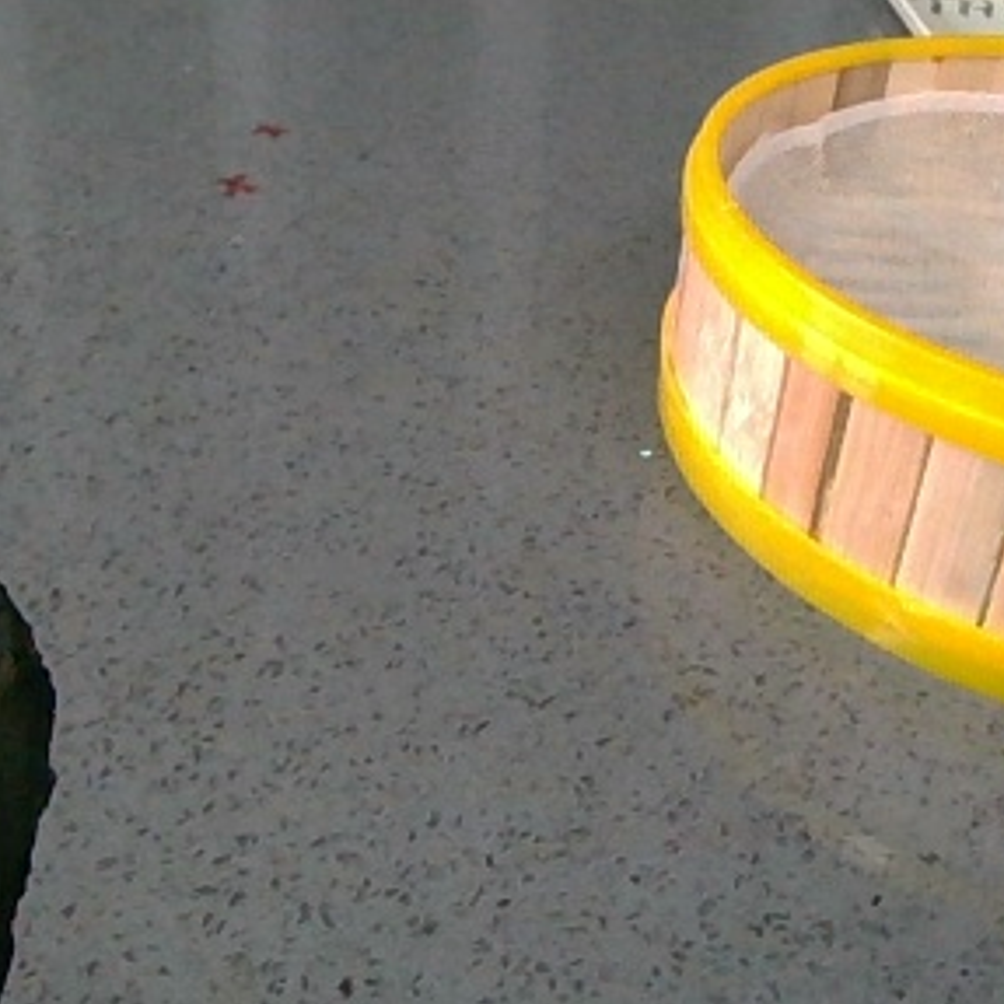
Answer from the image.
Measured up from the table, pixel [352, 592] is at 0.0 centimetres.
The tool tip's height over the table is 12.6 centimetres.
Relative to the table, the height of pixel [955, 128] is 4.4 centimetres.
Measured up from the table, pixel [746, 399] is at 3.5 centimetres.
